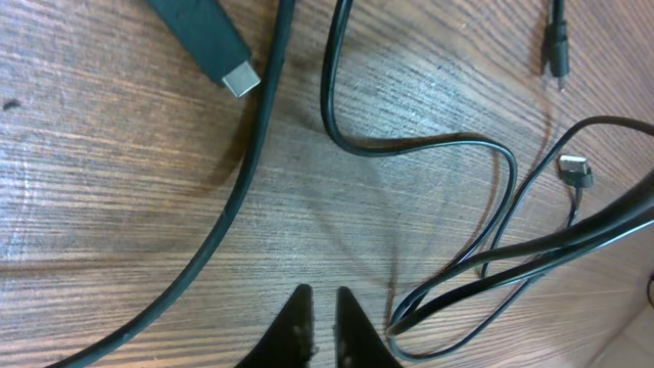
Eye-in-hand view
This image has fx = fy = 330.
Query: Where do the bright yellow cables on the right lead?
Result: The cables there are black, not yellow.
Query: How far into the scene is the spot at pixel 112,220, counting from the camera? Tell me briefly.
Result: About 0.090 m from the camera.
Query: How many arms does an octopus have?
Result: An octopus has eight arms.
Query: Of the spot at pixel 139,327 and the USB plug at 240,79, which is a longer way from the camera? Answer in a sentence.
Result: That would be the spot at pixel 139,327.
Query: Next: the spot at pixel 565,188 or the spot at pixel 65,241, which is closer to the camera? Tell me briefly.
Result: Looks like the spot at pixel 65,241.
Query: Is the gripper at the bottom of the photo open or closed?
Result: The gripper looks nearly closed, with only a narrow gap between its dark fingers.
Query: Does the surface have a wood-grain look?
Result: Yes, it has a brownish wood-grain pattern.
